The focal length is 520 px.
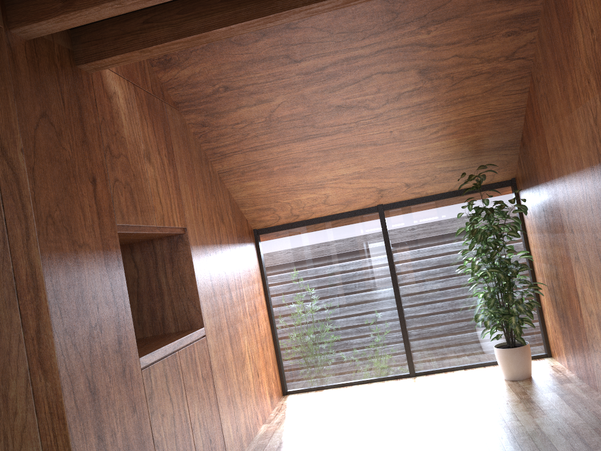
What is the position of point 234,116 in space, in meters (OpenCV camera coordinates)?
(-0.52, -0.79, 3.66)

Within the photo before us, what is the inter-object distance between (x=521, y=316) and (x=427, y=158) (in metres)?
1.62

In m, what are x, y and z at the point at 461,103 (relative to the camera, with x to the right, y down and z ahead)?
(1.09, -0.89, 3.72)

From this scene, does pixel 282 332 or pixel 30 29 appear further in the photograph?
pixel 282 332

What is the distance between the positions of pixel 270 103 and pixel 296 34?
572 millimetres

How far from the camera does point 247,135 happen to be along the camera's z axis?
383 cm

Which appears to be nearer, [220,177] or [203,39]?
[203,39]

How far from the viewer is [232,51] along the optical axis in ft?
10.5

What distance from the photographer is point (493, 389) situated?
3.88 metres

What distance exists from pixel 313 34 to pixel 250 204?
5.83 ft

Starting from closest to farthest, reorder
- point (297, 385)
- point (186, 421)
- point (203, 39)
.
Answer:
point (203, 39) < point (186, 421) < point (297, 385)

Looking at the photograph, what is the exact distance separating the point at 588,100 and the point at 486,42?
85 centimetres

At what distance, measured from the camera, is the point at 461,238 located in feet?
15.1

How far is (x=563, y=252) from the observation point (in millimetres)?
3590

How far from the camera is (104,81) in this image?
8.62 feet

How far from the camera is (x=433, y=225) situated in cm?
464

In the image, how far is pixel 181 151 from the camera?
346 centimetres

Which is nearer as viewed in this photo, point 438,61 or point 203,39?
point 203,39

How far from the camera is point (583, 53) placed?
104 inches

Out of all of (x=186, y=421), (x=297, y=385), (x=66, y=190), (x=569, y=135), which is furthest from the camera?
(x=297, y=385)

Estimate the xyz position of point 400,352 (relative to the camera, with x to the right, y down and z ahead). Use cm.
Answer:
(82, 111, 467)

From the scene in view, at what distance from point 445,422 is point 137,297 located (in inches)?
85.1

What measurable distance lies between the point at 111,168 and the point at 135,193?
0.22 m
